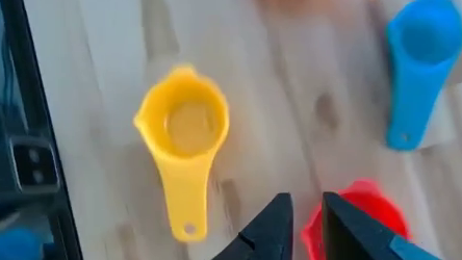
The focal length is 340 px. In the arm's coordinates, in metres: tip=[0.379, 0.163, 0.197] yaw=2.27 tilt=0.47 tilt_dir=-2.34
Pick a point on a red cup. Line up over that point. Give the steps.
Red cup: at (383, 209)
Where the gripper would land: (301, 192)
Gap right in the picture ≈ 0.064 m
Gap up in the picture ≈ -0.013 m
Picture right, in the arm's axes = (cos(yaw), sin(yaw)) = (cos(2.27), sin(2.27)) = (-0.644, 0.765)
Picture up, in the arm's axes = (-sin(yaw), cos(yaw)) = (-0.765, -0.644)
Move = gap right * picture right + gap up * picture up = 0.064 * (-0.644, 0.765) + (-0.013) * (-0.765, -0.644) = (-0.031, 0.057) m
New position = tip + move = (0.379, 0.163) + (-0.031, 0.057) = (0.348, 0.220) m
Length of the move = sqrt((-0.031)^2 + 0.057^2) = 0.065 m
Lined up already (within 0.02 m)? 0.065 >= 0.02, so no
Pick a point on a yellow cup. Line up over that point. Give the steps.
Yellow cup: at (183, 126)
Where the gripper would land: (301, 192)
Gap right in the picture ≈ -0.106 m
Gap up in the picture ≈ 0.059 m
Picture right, in the arm's axes = (cos(yaw), sin(yaw)) = (cos(2.27), sin(2.27)) = (-0.644, 0.765)
Picture up, in the arm's axes = (-sin(yaw), cos(yaw)) = (-0.765, -0.644)
Move = gap right * picture right + gap up * picture up = -0.106 * (-0.644, 0.765) + 0.059 * (-0.765, -0.644) = (0.023, -0.119) m
New position = tip + move = (0.379, 0.163) + (0.023, -0.119) = (0.402, 0.044) m
Length of the move = sqrt(0.023^2 + (-0.119)^2) = 0.121 m
Lined up already (within 0.02 m)? 0.121 >= 0.02, so no
